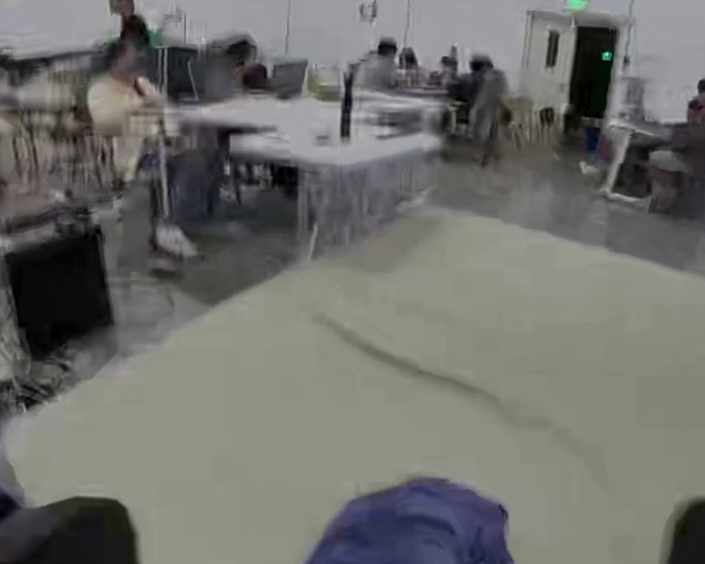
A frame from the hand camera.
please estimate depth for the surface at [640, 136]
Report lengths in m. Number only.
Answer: 3.79
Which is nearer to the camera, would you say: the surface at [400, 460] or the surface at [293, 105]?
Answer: surface at [400, 460]
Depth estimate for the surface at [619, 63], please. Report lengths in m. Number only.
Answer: 5.52
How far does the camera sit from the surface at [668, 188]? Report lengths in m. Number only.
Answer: 3.70
